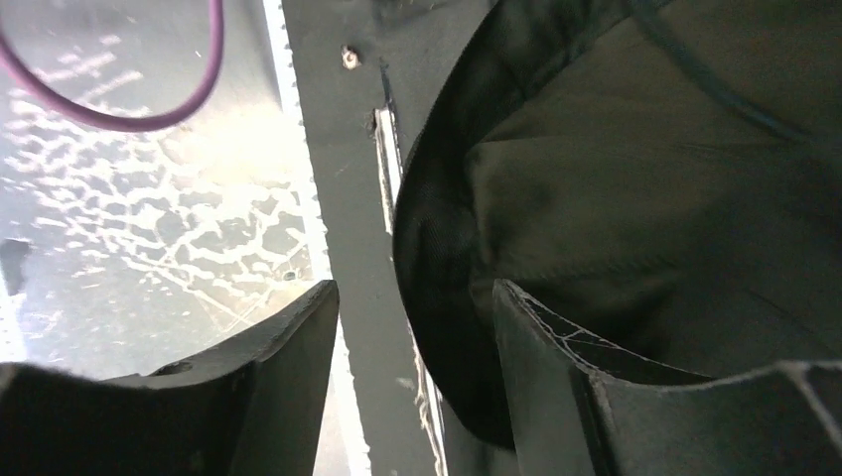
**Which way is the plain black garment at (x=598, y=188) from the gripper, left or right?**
right

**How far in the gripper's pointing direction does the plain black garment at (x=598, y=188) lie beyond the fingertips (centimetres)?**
5.9

